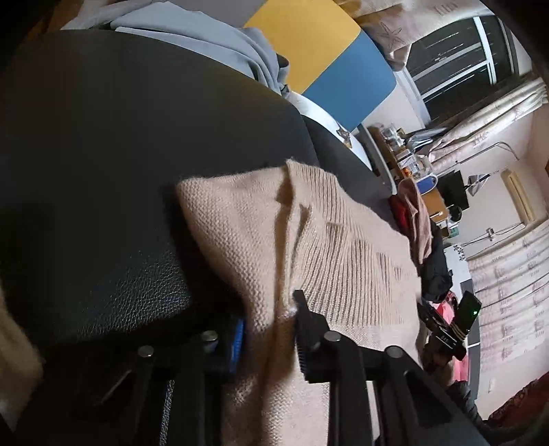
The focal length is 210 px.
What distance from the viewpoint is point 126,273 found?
9.0 centimetres

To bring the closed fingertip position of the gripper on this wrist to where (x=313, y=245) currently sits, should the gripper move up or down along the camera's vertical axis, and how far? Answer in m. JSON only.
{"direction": "up", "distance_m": 0.030}

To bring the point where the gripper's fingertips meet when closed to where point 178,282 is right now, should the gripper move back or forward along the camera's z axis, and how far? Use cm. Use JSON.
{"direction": "back", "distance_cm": 2.3}

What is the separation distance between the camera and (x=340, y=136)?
693 millimetres

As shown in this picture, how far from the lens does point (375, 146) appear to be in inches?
34.68

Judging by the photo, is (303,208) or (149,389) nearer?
(149,389)

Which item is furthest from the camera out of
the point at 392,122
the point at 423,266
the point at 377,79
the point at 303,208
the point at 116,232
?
the point at 392,122

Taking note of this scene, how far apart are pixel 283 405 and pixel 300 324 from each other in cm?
4.2

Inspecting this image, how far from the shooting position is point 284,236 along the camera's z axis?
0.420 feet

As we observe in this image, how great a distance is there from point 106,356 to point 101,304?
0.026 metres

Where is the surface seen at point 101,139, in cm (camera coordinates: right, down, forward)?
(-11.6, -6.8, 9.7)

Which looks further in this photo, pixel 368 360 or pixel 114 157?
pixel 114 157

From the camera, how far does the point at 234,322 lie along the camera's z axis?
88mm

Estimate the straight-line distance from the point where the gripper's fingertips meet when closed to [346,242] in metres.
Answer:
0.077

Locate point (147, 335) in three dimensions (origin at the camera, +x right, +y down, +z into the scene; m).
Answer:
(-0.062, 0.049, 0.085)

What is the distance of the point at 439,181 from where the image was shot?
186.3 centimetres

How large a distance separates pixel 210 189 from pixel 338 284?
0.107 metres

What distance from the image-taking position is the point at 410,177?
48.8cm

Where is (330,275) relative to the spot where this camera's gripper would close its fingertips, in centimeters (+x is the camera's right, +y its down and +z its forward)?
(4.2, -0.9, 1.1)

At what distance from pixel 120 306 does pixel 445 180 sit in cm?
288.9

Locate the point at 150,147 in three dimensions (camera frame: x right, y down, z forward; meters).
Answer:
(-0.085, -0.064, 0.122)

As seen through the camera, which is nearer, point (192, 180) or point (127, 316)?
point (127, 316)

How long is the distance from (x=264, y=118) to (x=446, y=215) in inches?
96.41

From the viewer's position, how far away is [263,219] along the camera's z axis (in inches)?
5.03

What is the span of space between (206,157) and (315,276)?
0.121 metres

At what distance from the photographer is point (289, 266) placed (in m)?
0.118

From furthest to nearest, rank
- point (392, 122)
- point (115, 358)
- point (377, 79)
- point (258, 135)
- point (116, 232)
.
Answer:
point (392, 122) → point (377, 79) → point (258, 135) → point (116, 232) → point (115, 358)
